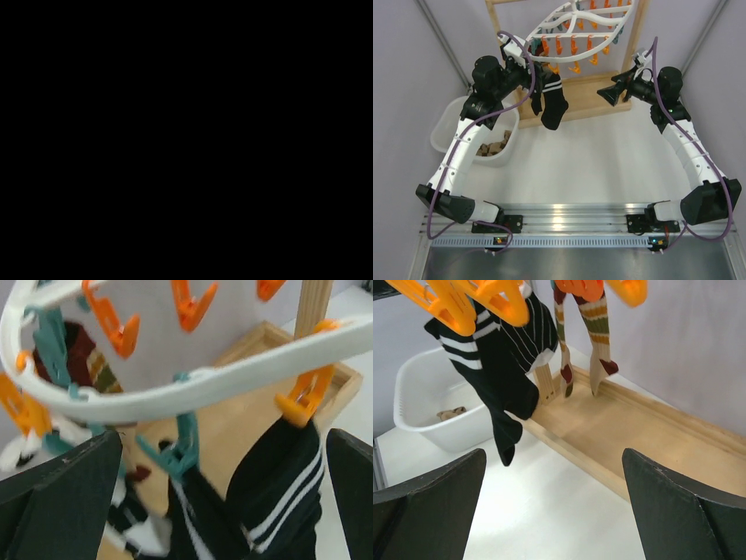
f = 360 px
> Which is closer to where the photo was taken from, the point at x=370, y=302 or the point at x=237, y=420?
The point at x=237, y=420.
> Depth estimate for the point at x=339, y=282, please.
31.8 inches.
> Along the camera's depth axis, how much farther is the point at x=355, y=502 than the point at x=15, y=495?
1.2 inches.
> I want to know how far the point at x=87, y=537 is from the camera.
4.8 inches.
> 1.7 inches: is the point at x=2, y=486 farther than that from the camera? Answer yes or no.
Yes.
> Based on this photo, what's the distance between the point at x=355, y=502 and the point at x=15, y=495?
3.8 inches.
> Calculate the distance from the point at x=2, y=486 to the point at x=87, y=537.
1.5 inches.
